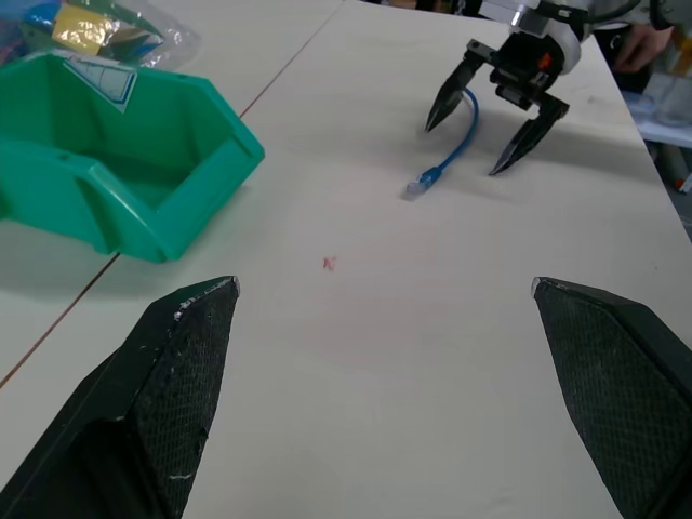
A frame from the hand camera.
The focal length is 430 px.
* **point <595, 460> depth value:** 3.1 inches
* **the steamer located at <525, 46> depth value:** No steamer visible
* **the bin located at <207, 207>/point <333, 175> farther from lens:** Point <333, 175>
